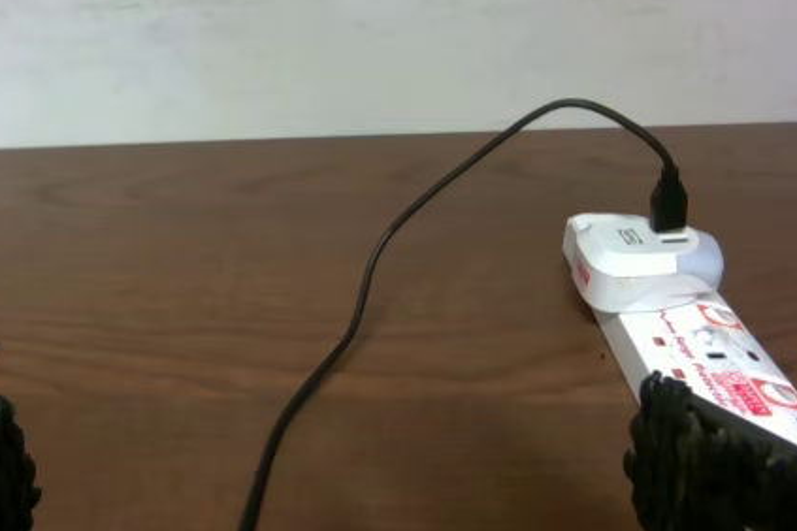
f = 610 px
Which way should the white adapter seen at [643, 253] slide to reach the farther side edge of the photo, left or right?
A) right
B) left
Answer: B
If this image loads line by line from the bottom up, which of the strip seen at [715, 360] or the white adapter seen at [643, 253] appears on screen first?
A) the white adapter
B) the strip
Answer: B
